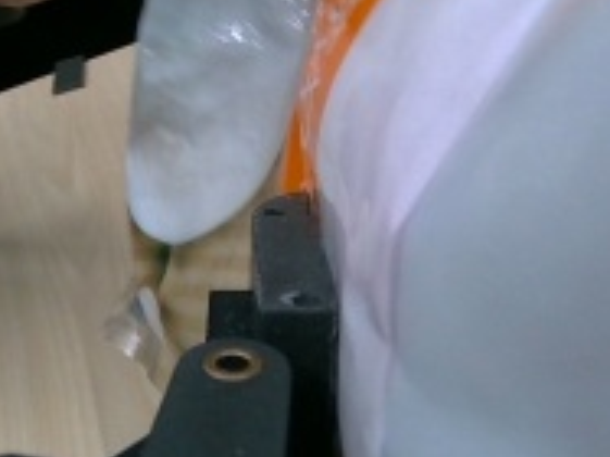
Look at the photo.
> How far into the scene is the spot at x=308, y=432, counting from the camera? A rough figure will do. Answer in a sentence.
Measured from the camera, the spot at x=308, y=432 is 8 cm away.
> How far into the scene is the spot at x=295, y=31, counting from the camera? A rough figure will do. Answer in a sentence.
Measured from the camera, the spot at x=295, y=31 is 14 cm away.
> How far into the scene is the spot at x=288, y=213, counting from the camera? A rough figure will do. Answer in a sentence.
Measured from the camera, the spot at x=288, y=213 is 11 cm away.
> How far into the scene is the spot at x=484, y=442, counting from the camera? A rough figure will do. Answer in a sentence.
Measured from the camera, the spot at x=484, y=442 is 6 cm away.
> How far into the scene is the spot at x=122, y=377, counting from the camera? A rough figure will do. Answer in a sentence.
Measured from the camera, the spot at x=122, y=377 is 26 cm away.
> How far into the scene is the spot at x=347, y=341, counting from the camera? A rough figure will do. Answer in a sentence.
Measured from the camera, the spot at x=347, y=341 is 8 cm away.
